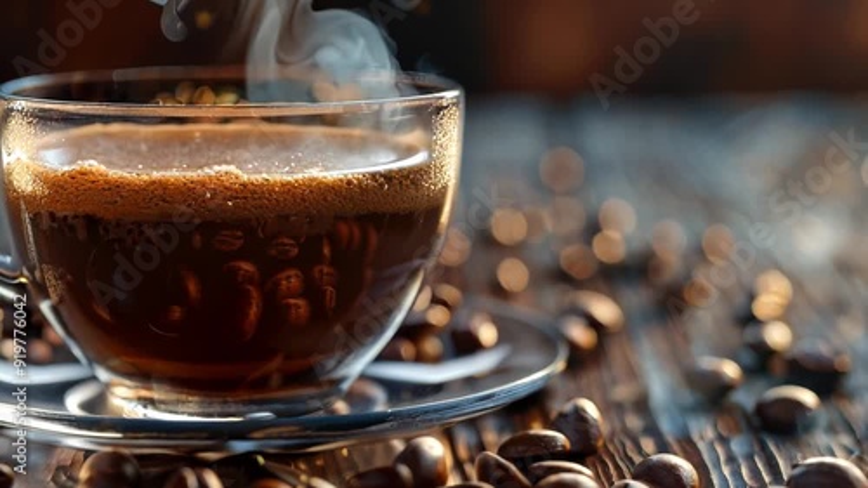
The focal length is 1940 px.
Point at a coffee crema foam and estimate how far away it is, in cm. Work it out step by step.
Location: (231, 172)
Edge pixels: (6, 172), (453, 169)
Size in pixels = √((453 - 6)² + (172 - 169)²) = 447 px
True size ≈ 7.2 cm
Depth = focal length × true size / size in pixels = 1940 × 7.2 / 447 = 31.2 cm
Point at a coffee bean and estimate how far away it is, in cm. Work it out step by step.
Location: (533, 445)
Edge pixels: (497, 450), (568, 441)
Size in pixels = √((568 - 497)² + (450 - 441)²) = 72 px
True size ≈ 1.1 cm
Depth = focal length × true size / size in pixels = 1940 × 1.1 / 72 = 29.6 cm
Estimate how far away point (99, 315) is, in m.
0.312
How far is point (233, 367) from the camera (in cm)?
30.9
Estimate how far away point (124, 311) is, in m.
0.308
